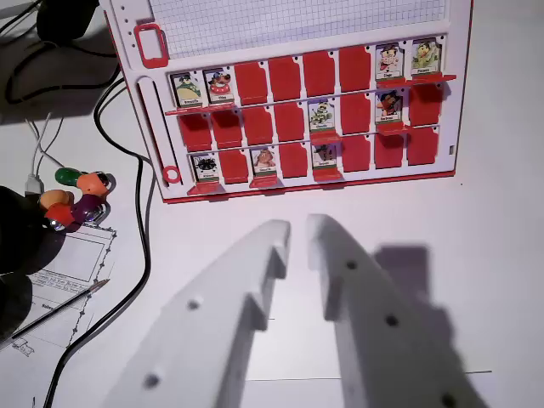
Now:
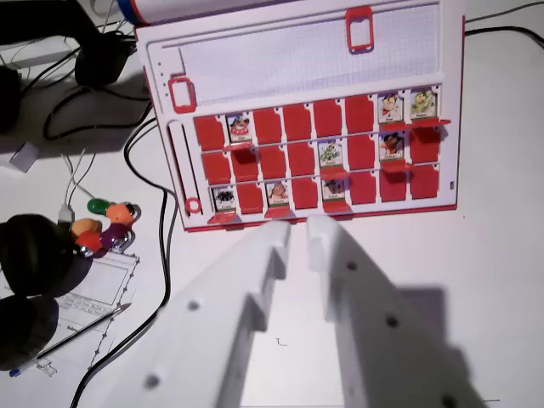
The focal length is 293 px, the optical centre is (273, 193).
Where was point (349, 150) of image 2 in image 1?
[342, 112]
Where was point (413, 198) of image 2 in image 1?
[409, 164]
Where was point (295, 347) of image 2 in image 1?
[283, 320]
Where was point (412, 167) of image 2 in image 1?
[410, 129]
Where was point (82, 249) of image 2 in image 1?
[53, 223]
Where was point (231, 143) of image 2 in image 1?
[211, 103]
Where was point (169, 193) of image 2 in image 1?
[145, 161]
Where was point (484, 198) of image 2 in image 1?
[483, 163]
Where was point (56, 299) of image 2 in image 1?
[29, 276]
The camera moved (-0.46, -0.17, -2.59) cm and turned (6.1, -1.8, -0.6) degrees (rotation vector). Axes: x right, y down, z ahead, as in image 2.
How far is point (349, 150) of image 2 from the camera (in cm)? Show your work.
Match in image 1: (342, 112)
Lens distortion: small
Without the rotation = (342, 112) rotated by (-6.1, 1.8, 0.6) degrees = (351, 145)
Shift in y = 145 − 150 = -5 px, too small to triangulate
Estimated depth ≈ 30.8 cm
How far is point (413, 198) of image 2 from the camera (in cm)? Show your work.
Match in image 1: (409, 164)
Lens distortion: small
Without the rotation = (409, 164) rotated by (-6.1, 1.8, 0.6) degrees = (420, 197)
Shift in x = 420 − 413 = 7 px, too small to triangulate
Estimated depth ≈ 31.9 cm
